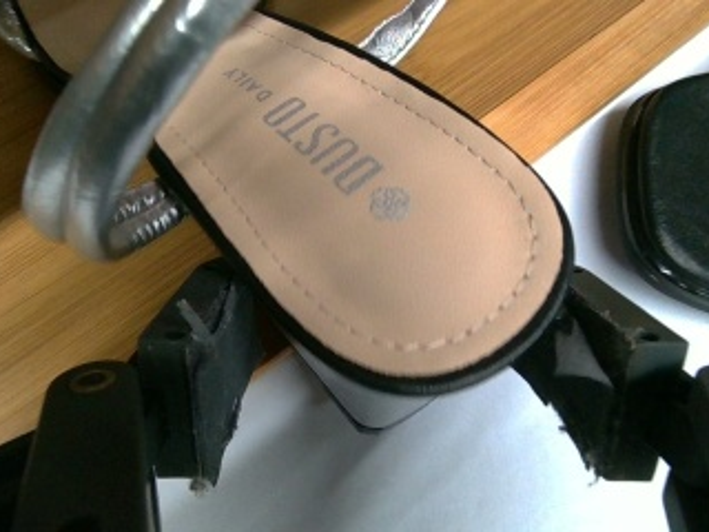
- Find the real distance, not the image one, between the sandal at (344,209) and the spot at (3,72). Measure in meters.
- approx. 0.149 m
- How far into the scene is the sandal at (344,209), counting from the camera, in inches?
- approx. 3.2 in
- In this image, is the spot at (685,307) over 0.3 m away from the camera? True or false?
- false
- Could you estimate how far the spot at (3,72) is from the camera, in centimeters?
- approx. 15.7 cm
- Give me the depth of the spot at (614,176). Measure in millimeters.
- approx. 157 mm
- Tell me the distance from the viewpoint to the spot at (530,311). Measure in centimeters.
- approx. 7.0 cm
